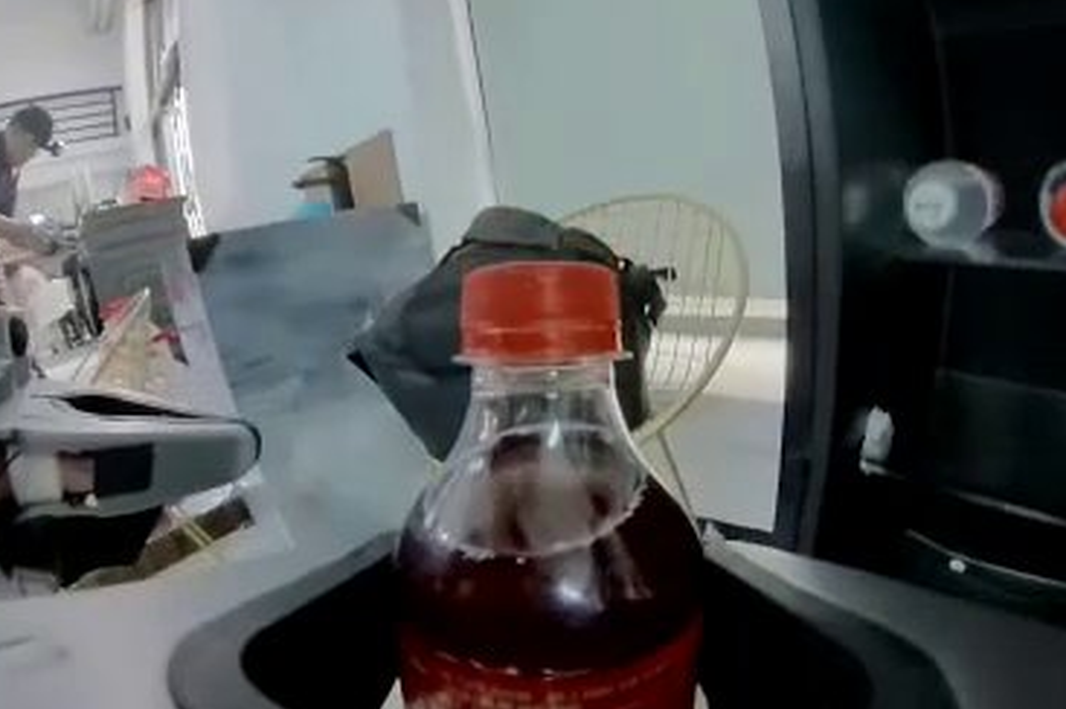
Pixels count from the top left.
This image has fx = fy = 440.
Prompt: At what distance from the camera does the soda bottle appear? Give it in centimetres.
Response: 7.3 centimetres

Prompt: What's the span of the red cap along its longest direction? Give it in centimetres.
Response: 3.3 centimetres

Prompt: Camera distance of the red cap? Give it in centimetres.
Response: 8.5 centimetres

